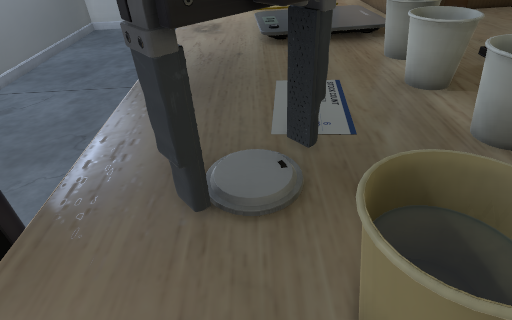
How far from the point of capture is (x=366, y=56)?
45.1 centimetres

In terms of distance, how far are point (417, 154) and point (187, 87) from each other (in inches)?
4.14

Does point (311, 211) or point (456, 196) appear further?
point (311, 211)

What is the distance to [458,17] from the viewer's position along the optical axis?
0.346 metres

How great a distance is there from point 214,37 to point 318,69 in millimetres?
413

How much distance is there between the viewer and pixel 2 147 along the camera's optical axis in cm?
202.5

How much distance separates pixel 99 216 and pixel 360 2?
0.779 m

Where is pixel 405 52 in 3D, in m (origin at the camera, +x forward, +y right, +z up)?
(0.425, 0.198, 0.143)

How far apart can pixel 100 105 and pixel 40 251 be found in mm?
2558

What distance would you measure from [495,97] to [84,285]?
303 millimetres

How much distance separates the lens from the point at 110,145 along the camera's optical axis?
290mm

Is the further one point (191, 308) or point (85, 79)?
point (85, 79)

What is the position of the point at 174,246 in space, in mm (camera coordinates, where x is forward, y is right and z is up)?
(192, -49, -52)

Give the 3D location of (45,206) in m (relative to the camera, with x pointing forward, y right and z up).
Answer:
(0.227, -0.149, -0.033)

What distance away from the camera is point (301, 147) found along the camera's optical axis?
272 millimetres

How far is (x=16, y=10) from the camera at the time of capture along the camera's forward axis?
122.28 inches

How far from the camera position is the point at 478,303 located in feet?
0.250

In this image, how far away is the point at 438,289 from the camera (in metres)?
0.080

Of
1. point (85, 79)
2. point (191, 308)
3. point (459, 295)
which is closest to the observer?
point (459, 295)

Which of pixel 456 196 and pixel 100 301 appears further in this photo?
pixel 100 301

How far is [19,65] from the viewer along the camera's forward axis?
3.094 m

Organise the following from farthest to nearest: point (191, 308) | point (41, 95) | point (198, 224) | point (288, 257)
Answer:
point (41, 95), point (198, 224), point (288, 257), point (191, 308)

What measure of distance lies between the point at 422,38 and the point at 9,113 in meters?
2.942
